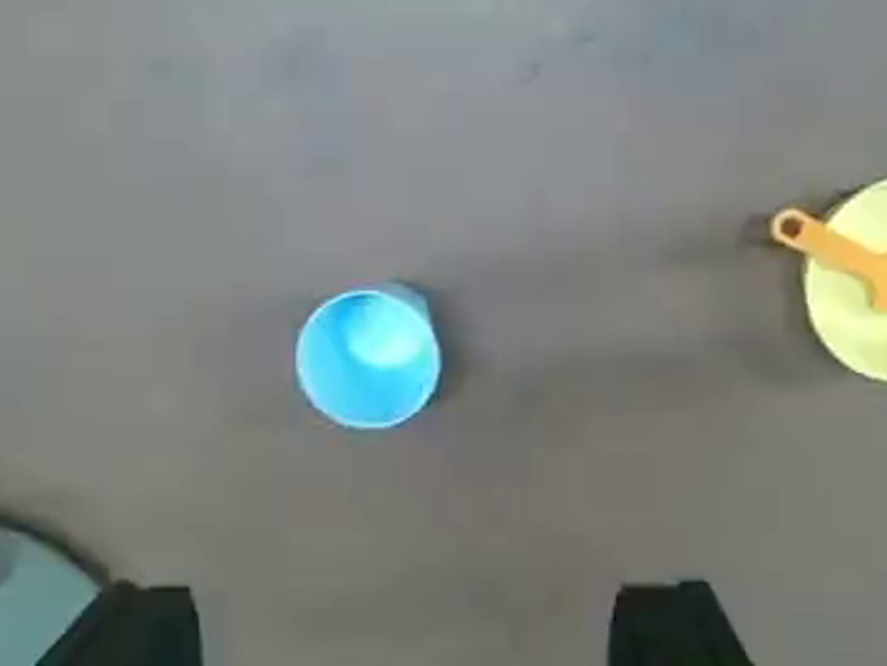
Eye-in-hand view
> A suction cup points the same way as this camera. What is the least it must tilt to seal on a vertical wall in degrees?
76°
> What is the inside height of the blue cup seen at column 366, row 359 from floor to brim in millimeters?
74 mm
